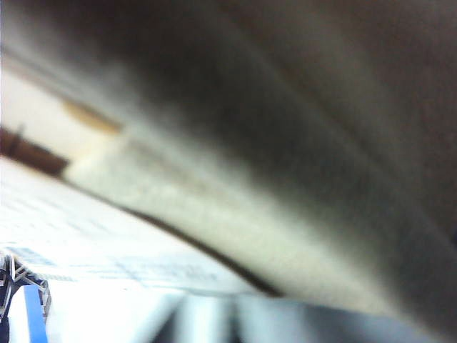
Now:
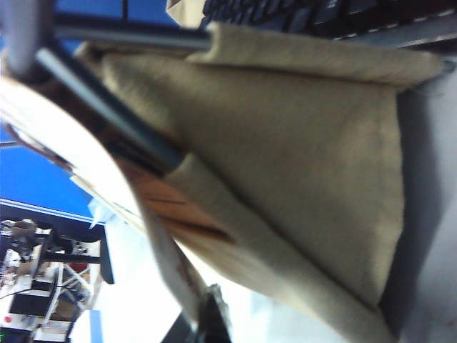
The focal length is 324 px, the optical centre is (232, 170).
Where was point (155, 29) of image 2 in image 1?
out of view
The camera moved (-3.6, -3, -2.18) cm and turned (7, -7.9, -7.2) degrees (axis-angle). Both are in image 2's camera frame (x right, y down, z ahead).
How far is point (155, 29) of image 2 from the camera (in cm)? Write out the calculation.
In image 1: out of view, so can't triangulate
Depth ~ 8.0 cm
